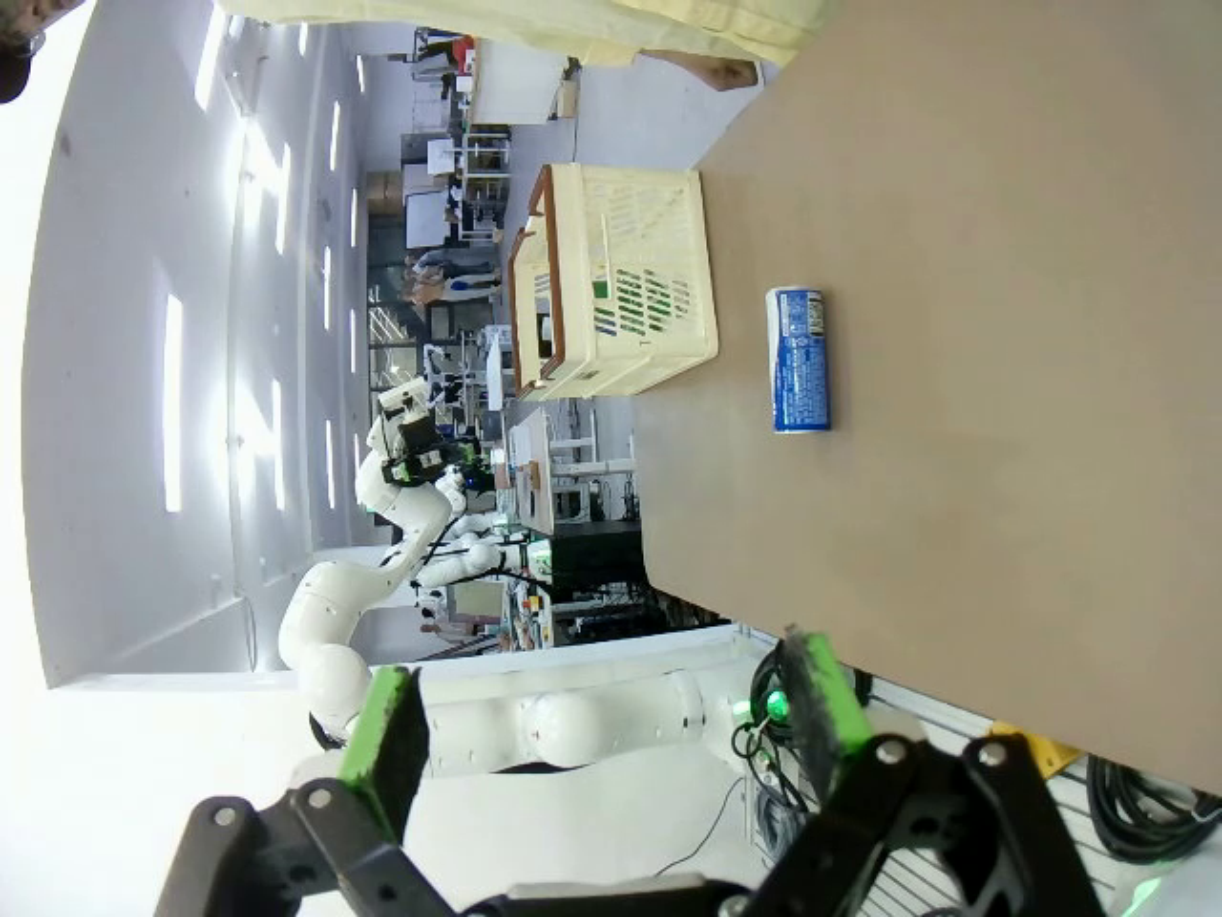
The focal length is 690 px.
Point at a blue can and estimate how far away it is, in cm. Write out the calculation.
Position in the image: (800, 356)
Edge pixels: (794, 287), (802, 432)
Apparent span = sqrt((802 - 794)^2 + (432 - 287)^2) = 145 px
Actual span ≈ 13.2 cm
Distance = focal length * actual span / apparent span = 690 * 13.2 / 145 = 62.8 cm
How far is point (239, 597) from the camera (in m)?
3.497
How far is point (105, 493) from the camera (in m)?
2.281
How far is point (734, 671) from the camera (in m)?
1.020
